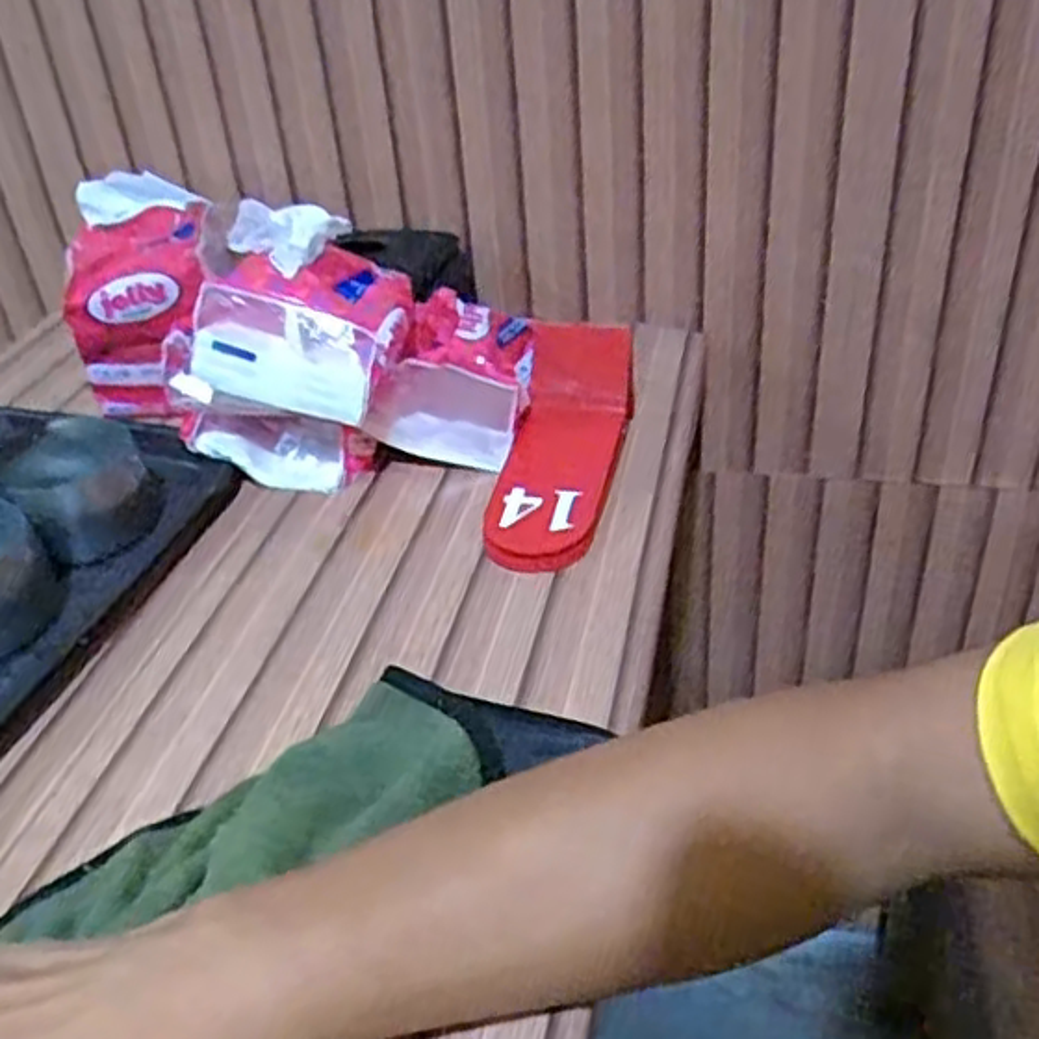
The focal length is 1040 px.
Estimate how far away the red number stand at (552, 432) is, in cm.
59.4
